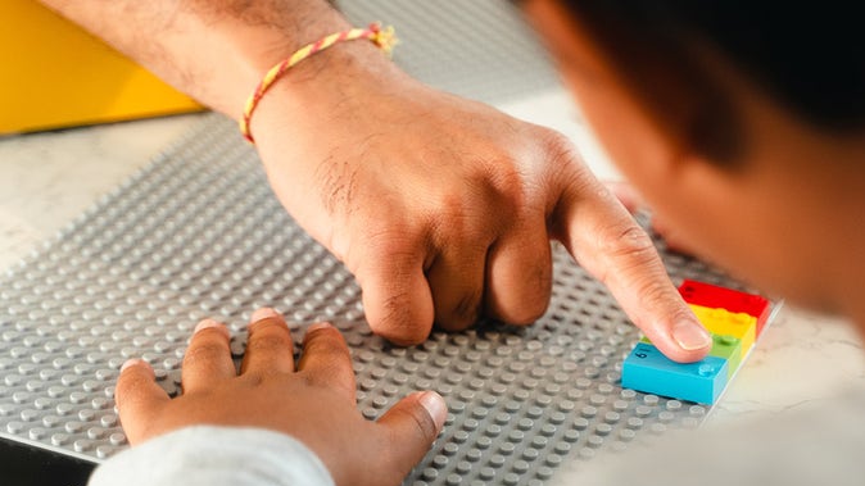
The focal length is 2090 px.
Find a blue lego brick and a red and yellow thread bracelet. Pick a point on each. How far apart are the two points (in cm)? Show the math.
Blue lego brick: at (674, 375), depth ≈ 64.4 cm
Red and yellow thread bracelet: at (309, 50), depth ≈ 73.1 cm
Gap in the image plane ≈ 16.7 cm
Depth gap = 73.1 - 64.4 = 8.7 cm
Distance = sqrt(gap in the image plane^2 + depth gap^2) = sqrt(16.7^2 + 8.7^2) = 18.8 cm
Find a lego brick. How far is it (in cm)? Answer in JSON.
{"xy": [721, 350], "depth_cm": 65.8}
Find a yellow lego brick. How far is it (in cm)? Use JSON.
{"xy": [728, 323], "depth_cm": 67.3}
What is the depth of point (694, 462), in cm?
42.6
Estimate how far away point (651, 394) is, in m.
0.652
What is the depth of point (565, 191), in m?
0.691
